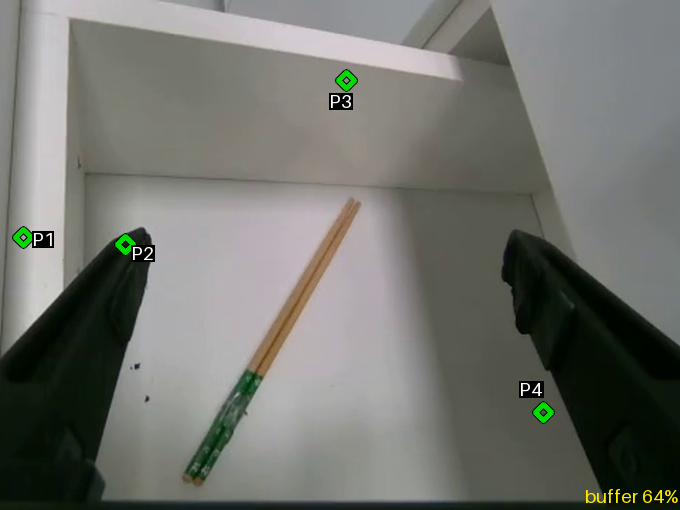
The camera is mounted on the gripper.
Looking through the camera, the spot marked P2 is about 4.1 inches away.
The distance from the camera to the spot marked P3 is 9.9 inches.
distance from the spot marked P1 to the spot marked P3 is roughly 7.0 inches
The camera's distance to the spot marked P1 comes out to 5.9 inches.
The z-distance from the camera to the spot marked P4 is 14.7 inches.
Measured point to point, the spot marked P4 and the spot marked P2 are 14.3 inches apart.
